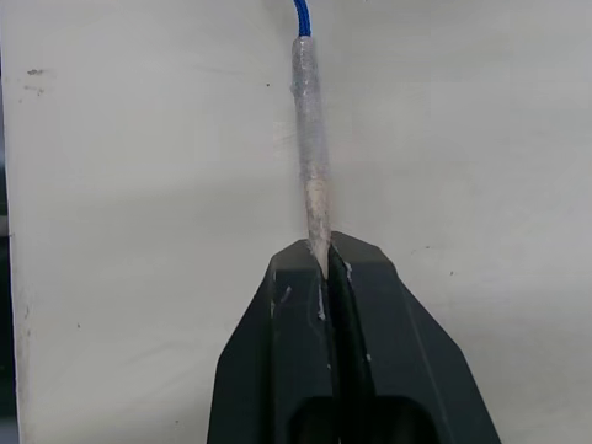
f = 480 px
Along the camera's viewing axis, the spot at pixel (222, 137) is 11.9cm out.
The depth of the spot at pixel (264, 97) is 12.1cm.
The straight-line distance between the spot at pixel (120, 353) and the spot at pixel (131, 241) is 2.5cm.
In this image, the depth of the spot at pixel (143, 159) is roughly 11.8cm.
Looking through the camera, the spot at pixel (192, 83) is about 12.4cm away.
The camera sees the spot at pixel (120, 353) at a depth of 10.3cm.
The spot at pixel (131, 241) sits 11.1cm from the camera.
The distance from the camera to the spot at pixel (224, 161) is 11.7cm.
